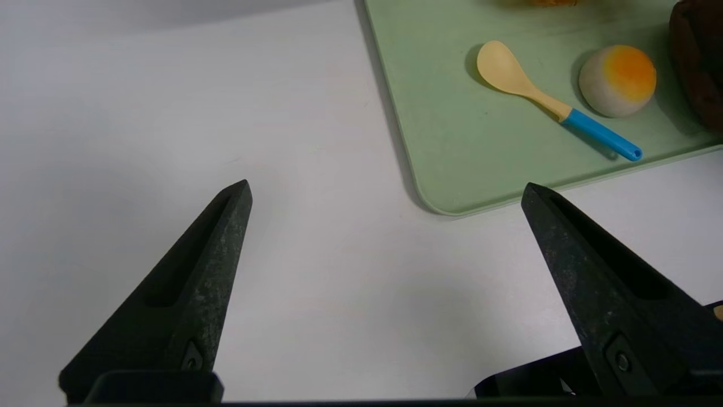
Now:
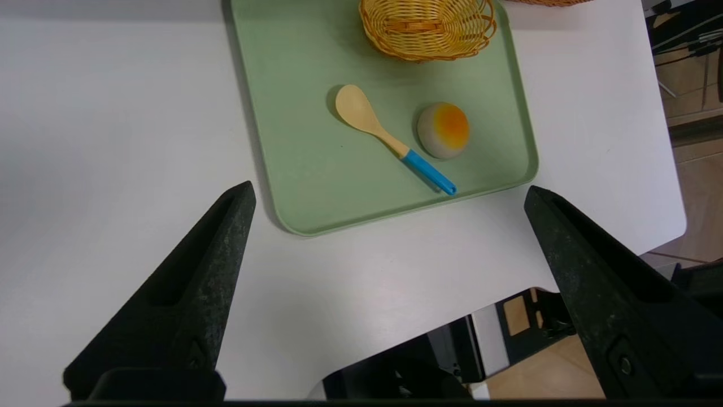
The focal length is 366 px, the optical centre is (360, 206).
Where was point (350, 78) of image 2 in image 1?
[493, 34]
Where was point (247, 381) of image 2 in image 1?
[396, 375]
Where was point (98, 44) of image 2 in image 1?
[243, 41]
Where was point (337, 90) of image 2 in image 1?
[477, 49]
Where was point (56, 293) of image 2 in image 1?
hidden
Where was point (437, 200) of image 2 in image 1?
[614, 169]
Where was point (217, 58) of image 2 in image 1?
[348, 36]
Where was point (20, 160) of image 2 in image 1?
[190, 153]
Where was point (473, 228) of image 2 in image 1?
[670, 203]
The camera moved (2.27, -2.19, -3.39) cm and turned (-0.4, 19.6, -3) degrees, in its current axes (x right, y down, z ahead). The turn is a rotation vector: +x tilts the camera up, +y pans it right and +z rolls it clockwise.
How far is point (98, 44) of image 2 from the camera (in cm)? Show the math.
Same point in image 1: (243, 41)
Lens distortion: small
Corrected for the turn = (243, 41) rotated by (0.4, -19.6, 3) degrees = (92, -5)
Parallax in y = -5 - 44 = -49 px
Pixels from centre = -5 - 206 = -211 px
Depth = (focal length · move down - pixels from centre · move ahead) / parallax = (366 · (-2.19) - (-211) · (-3.39)) / (-49) = (-801.54 - 715.29) / (-49) = -1516.83 / (-49) = 31.0 cm
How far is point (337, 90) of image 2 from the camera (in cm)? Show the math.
Same point in image 1: (477, 49)
Lens distortion: small
Corrected for the turn = (477, 49) rotated by (0.4, -19.6, 3) degrees = (356, 57)
Parallax in y = 57 - 90 = -33 px
Pixels from centre = 57 - 206 = -149 px
Depth = (focal length · move down - pixels from centre · move ahead) / parallax = (366 · (-2.19) - (-149) · (-3.39)) / (-33) = (-801.54 - 505.11) / (-33) = -1306.65 / (-33) = 39.6 cm
